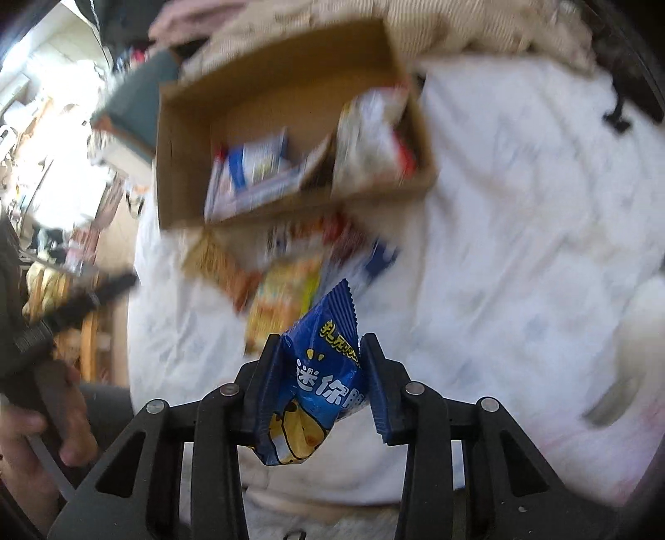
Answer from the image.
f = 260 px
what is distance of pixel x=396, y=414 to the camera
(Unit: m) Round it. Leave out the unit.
0.06
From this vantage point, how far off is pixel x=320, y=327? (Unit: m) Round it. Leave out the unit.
0.10
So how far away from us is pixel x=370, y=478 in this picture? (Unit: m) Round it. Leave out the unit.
0.17
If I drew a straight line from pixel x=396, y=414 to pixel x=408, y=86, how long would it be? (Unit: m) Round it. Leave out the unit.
0.23
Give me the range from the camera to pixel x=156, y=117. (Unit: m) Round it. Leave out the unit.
0.50
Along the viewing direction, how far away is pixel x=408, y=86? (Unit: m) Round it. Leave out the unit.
0.17
